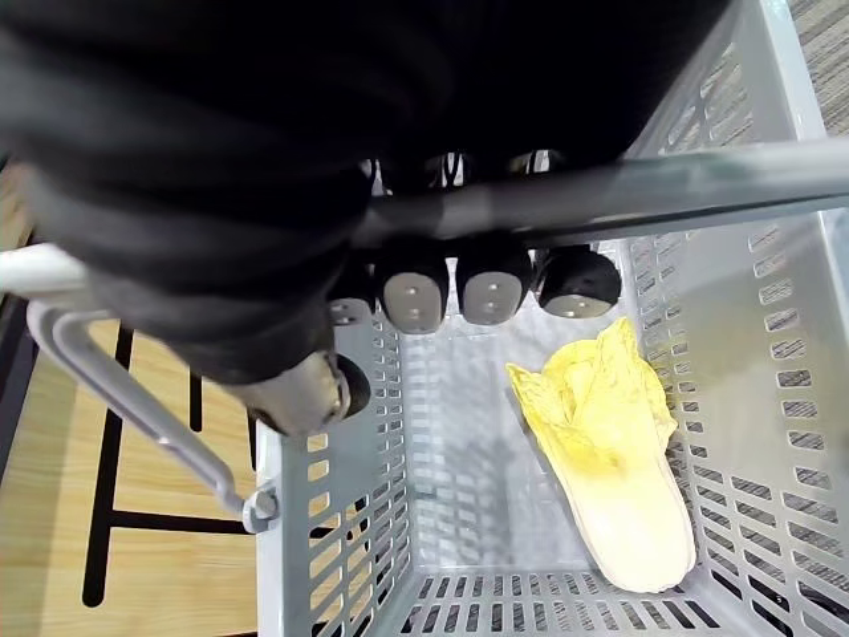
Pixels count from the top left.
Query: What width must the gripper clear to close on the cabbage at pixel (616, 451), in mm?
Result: 74 millimeters
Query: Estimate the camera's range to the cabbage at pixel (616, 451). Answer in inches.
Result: 10.4 inches
